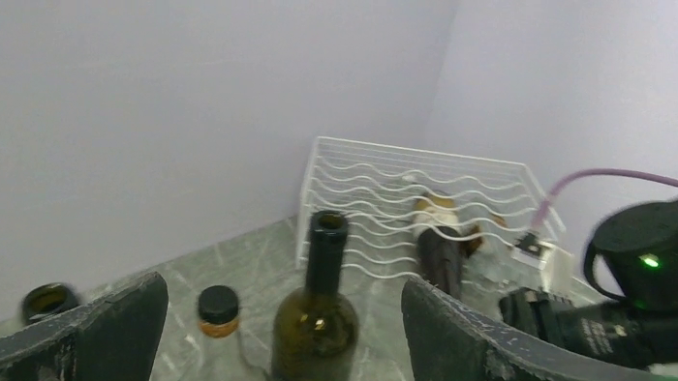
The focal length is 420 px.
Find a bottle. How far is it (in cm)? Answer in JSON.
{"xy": [317, 319], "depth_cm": 32.8}
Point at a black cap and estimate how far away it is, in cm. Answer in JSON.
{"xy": [217, 299], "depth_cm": 27.5}
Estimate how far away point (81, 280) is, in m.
0.60
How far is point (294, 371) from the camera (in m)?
0.34
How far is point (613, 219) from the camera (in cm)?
32.5
